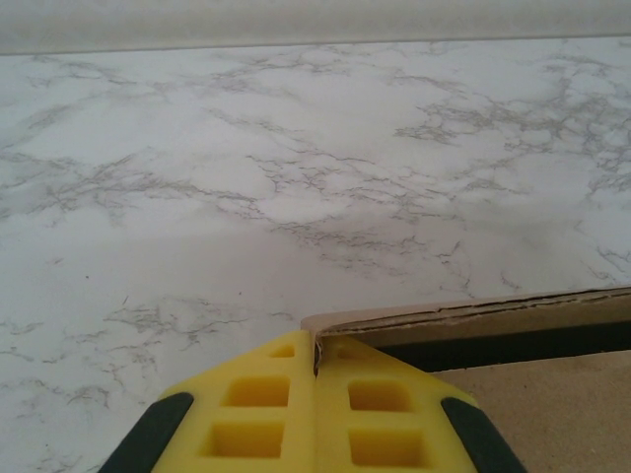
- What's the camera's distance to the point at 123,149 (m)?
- I'd say 0.363 m.
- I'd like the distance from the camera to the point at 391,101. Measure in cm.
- Looks like 43.1 cm.
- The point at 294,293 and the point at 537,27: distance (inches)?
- roughly 21.6 in
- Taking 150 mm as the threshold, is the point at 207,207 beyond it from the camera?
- yes
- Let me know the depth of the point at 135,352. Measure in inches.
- 10.3 in from the camera.
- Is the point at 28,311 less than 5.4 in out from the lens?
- no
